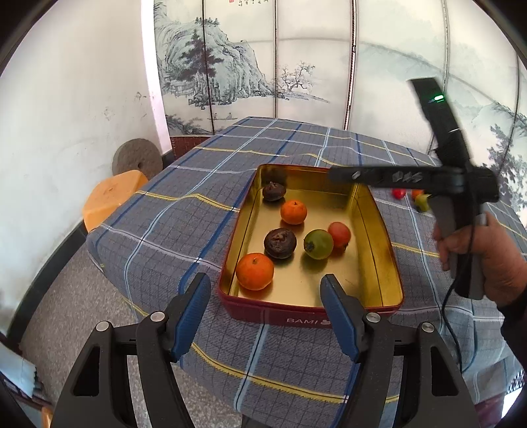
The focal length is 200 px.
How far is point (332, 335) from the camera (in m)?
0.173
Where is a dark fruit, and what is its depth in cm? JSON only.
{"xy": [280, 241], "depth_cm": 23.6}
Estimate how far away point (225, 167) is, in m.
0.424
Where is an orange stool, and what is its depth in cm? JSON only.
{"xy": [114, 191], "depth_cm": 67.1}
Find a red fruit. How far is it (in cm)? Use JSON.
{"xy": [341, 233], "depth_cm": 24.1}
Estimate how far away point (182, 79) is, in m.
1.158
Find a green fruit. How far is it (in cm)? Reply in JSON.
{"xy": [317, 241], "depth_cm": 22.7}
